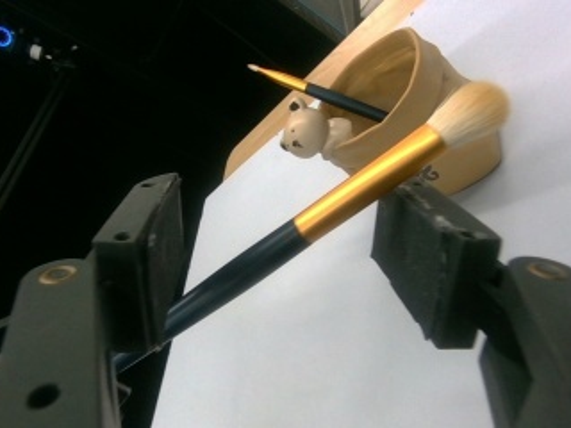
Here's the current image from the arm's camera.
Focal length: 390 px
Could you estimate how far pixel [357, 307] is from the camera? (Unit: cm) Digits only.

26.4

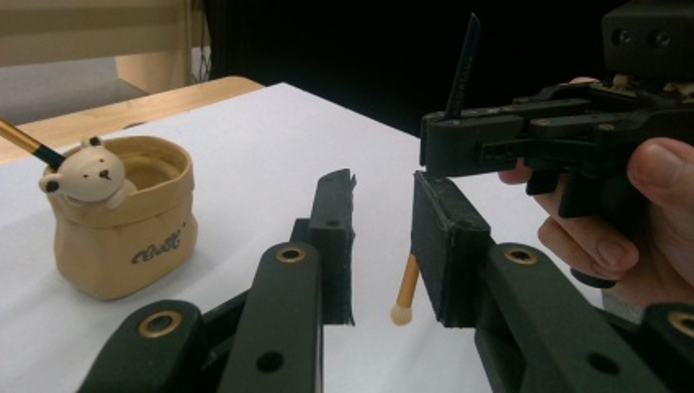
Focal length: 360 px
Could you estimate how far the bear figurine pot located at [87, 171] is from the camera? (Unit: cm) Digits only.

17.0

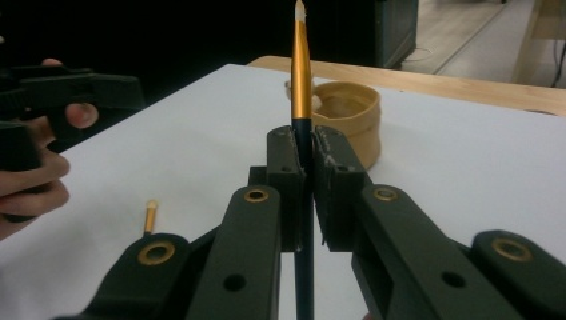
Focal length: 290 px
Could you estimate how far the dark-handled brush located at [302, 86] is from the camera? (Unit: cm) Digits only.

9.3

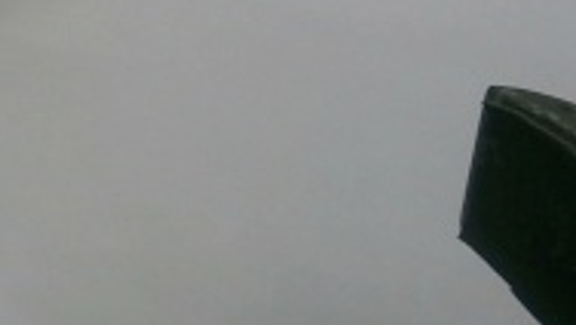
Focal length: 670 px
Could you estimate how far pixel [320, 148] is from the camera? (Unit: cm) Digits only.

23.8

